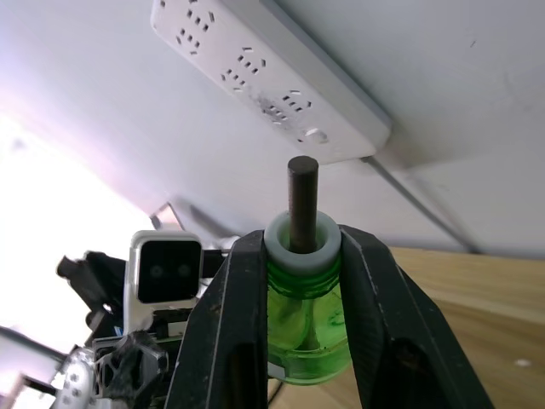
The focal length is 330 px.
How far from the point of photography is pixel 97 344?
0.18 meters

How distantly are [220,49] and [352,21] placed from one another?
9.7cm

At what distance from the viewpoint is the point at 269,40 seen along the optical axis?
0.21 metres

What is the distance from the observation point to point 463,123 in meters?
0.22

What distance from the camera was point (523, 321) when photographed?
257 millimetres

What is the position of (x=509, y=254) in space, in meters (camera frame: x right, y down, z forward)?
(0.231, 0.049, 0.318)

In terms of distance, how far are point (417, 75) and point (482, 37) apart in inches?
1.74

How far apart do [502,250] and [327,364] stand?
300 millimetres

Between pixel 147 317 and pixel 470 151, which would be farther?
pixel 470 151

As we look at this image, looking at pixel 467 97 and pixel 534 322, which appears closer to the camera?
pixel 467 97

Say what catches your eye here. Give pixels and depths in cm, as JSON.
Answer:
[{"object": "green bottle", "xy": [307, 316], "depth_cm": 9.6}]

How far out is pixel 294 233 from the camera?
0.09 m

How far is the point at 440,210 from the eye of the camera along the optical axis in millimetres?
324

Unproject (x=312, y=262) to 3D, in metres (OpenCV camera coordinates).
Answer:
(0.010, 0.015, 0.085)

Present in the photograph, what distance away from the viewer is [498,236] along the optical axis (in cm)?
30.7

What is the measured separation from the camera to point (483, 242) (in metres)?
0.33

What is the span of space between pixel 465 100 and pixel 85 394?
12.60 inches

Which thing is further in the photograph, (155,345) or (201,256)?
(201,256)
